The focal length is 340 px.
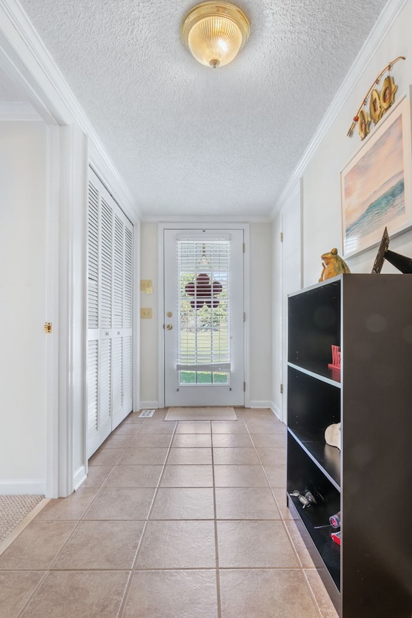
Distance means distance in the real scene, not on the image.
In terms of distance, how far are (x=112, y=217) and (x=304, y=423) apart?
88.5 inches

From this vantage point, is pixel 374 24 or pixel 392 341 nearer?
pixel 392 341

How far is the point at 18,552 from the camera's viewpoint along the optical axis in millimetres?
1418

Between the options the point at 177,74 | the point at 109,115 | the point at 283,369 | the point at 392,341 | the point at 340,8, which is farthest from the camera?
the point at 283,369

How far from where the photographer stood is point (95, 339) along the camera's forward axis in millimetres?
2486

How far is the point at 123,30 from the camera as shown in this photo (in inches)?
56.1

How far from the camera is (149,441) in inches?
108

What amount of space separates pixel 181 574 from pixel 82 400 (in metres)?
1.13

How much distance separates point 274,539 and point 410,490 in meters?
0.74

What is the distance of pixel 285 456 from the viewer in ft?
8.09

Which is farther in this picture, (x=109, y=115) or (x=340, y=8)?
(x=109, y=115)

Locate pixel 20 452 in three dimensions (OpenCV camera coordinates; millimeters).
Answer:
(-1062, 821, 1949)

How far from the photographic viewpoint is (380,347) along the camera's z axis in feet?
3.40

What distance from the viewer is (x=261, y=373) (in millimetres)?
3893

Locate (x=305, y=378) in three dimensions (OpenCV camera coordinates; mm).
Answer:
(500, 350, 1715)

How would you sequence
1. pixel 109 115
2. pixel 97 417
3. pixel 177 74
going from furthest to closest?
pixel 97 417, pixel 109 115, pixel 177 74

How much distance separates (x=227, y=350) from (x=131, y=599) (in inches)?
110

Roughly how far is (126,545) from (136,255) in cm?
288

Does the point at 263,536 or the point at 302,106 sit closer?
the point at 263,536

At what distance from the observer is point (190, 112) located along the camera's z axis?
2.00m

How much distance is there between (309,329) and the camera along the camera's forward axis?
1.76 m

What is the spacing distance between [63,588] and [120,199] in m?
2.75

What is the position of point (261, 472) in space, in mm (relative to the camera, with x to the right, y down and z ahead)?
(350, 1045, 2170)
